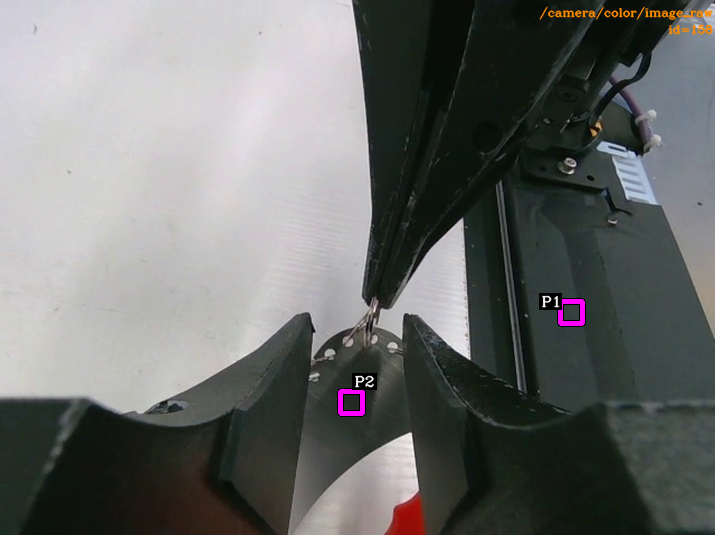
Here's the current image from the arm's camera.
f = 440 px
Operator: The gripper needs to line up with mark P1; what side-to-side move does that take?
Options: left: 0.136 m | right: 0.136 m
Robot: right: 0.136 m
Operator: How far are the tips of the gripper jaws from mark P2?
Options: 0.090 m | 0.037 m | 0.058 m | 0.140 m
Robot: 0.037 m
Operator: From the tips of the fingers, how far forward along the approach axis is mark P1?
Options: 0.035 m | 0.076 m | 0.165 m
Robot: 0.076 m
